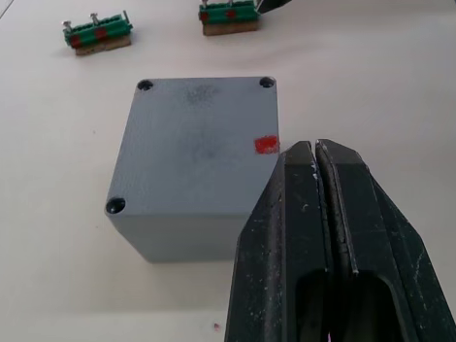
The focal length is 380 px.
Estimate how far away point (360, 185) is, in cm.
7.1
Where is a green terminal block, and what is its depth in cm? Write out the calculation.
Location: (105, 34)
Opposite edges: (65, 39), (132, 25)
Apparent span = √((132 − 65)² + (39 − 25)²) = 68 px
True span ≈ 4.9 cm
Distance from the camera = focal length × true span ÷ apparent span = 380 × 4.9 ÷ 68 = 27.4 cm
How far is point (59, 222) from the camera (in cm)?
21.4
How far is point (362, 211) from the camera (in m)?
0.066
